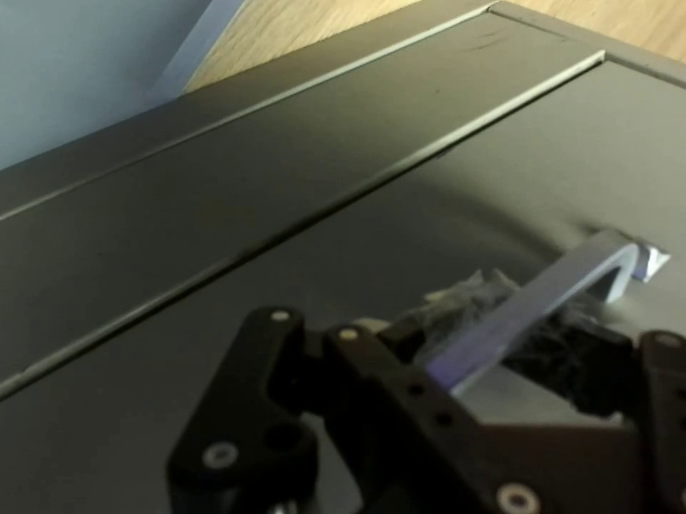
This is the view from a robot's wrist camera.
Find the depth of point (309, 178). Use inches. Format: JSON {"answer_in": 9.0}
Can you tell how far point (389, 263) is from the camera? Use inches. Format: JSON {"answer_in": 7.5}
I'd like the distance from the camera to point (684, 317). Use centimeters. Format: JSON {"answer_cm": 15.8}
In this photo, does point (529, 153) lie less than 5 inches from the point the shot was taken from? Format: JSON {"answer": false}
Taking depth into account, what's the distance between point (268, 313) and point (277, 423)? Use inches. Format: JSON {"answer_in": 1.7}
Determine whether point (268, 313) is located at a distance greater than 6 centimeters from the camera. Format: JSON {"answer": true}
